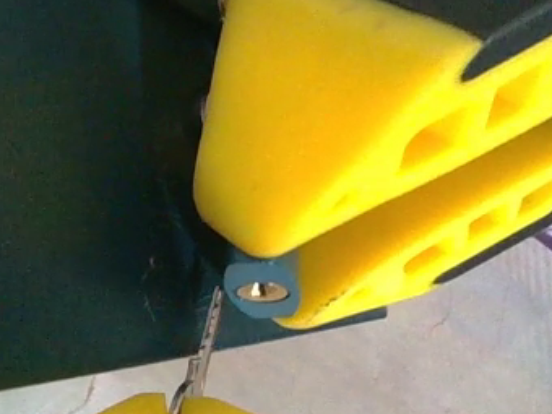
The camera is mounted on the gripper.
point (195, 338) depth (from camera) ... 10.7 cm
point (359, 75) depth (from camera) ... 7.6 cm
point (67, 90) depth (from camera) ... 7.6 cm
point (88, 130) depth (from camera) ... 8.0 cm
point (471, 395) depth (from camera) ... 37.3 cm
point (327, 406) depth (from camera) ... 30.4 cm
Euclidean distance point (327, 406) to point (83, 65) ... 25.5 cm
